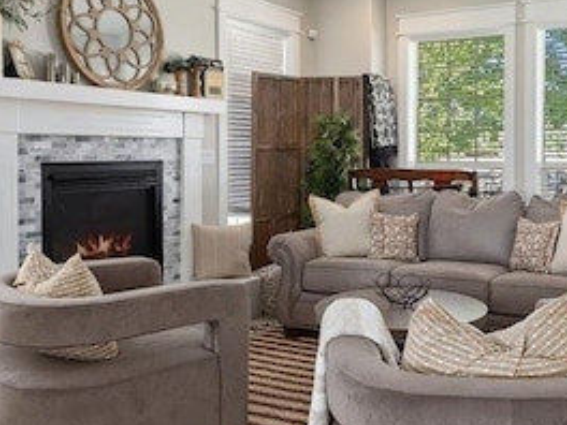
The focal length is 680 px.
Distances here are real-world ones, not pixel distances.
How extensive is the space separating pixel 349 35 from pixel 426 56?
75 centimetres

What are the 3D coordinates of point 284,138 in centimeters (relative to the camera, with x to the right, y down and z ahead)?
(3, -64, 587)

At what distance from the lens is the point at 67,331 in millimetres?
2416

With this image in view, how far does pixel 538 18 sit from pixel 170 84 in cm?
305

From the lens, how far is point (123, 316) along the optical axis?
2504 mm

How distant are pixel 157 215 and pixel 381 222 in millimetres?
1545

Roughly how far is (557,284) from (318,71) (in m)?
3.42

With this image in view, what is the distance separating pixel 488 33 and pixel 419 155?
1.26 metres

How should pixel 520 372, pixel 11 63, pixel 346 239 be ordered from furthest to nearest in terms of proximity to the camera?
pixel 346 239, pixel 11 63, pixel 520 372

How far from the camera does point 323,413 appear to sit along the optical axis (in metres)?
1.88

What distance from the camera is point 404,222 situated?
4.66 meters

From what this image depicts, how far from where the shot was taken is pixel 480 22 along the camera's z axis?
574 centimetres

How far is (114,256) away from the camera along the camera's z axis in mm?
4563

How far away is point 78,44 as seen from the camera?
14.0 feet

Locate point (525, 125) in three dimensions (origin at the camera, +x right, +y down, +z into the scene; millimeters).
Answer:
(2066, -742, 5559)

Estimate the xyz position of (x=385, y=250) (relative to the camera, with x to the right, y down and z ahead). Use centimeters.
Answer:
(71, 25, 462)

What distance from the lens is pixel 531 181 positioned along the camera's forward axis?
219 inches

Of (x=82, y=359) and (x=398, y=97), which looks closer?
(x=82, y=359)

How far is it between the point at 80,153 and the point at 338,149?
7.35ft

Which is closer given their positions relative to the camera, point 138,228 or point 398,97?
point 138,228

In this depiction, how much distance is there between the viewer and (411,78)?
6213 millimetres

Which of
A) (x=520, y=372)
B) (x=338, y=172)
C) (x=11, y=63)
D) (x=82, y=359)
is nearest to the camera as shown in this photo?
(x=520, y=372)
